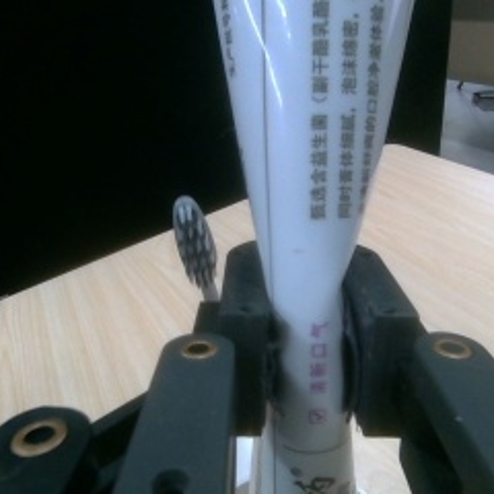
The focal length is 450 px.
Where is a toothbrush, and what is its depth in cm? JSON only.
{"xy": [194, 241], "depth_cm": 14.7}
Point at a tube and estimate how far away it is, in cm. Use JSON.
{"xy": [309, 52], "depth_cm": 6.2}
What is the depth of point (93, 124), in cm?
65.2
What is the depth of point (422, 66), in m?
1.228
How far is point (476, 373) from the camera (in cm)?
6.5
